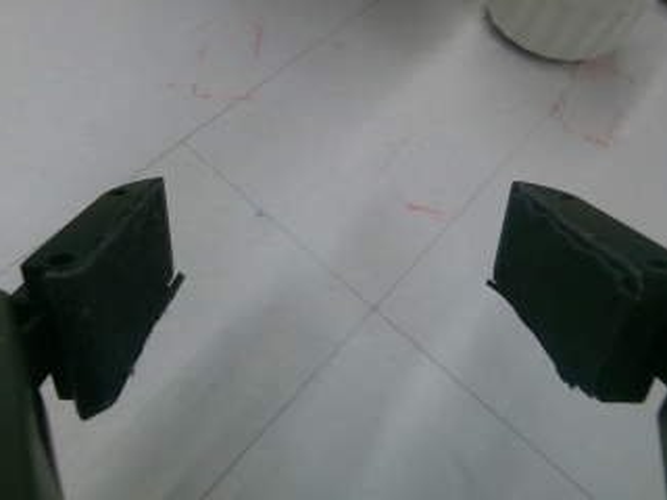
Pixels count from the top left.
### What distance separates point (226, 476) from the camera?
roughly 0.119 m

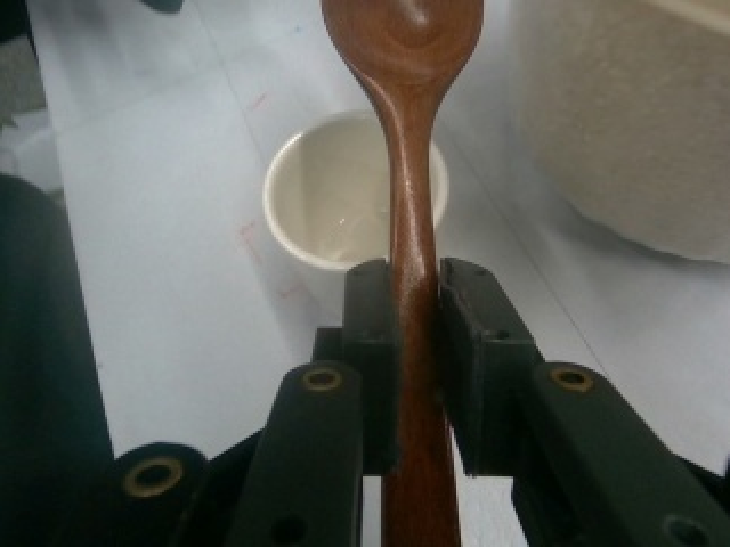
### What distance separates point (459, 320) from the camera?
roughly 0.081 m

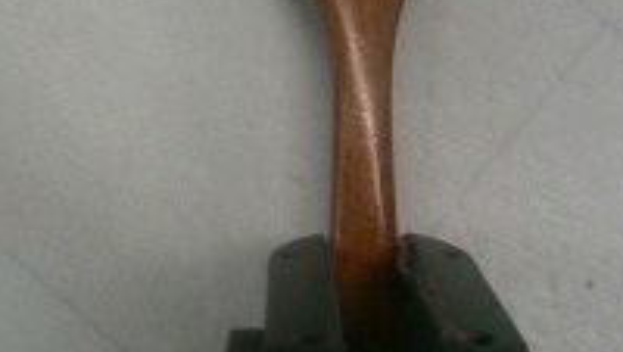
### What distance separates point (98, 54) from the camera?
roughly 0.114 m

